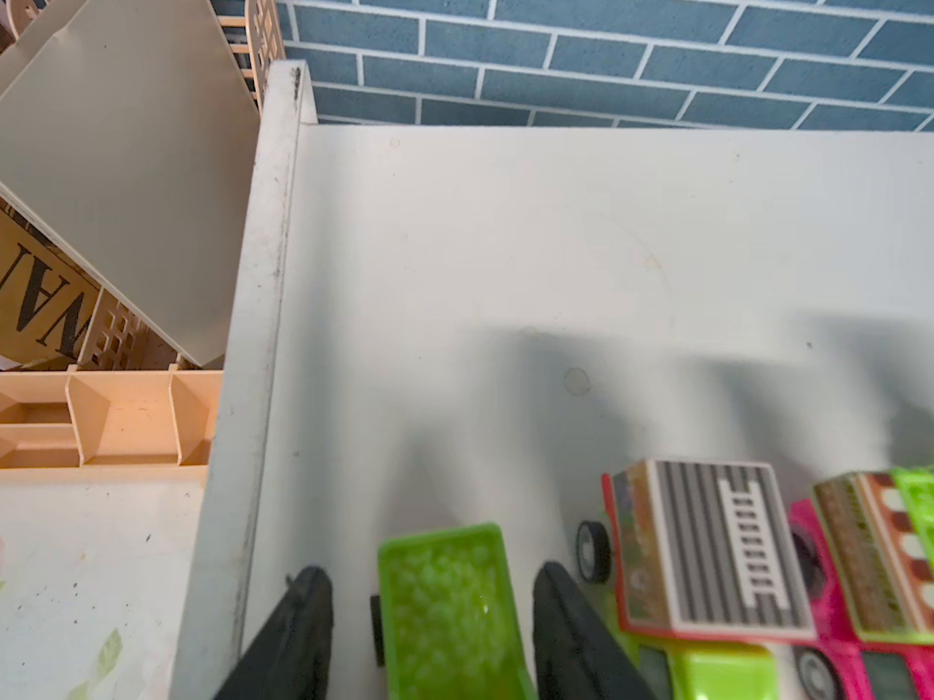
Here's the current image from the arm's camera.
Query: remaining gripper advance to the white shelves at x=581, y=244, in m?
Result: 0.098 m
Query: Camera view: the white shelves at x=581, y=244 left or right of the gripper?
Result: right
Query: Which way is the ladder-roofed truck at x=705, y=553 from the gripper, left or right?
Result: right
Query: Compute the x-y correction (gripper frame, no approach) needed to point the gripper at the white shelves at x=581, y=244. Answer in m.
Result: 0.053 m to the right; 0.025 m up
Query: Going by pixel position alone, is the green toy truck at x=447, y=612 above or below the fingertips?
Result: below
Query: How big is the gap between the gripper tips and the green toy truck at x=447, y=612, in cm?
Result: 0.7 cm
